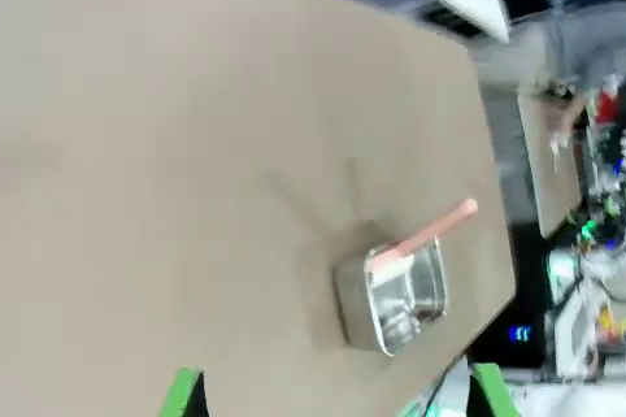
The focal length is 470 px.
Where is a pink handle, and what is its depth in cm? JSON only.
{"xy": [466, 208], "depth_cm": 49.2}
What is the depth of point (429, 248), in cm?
64.7
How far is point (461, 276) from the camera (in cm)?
82.3
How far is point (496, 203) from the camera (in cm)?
100.5
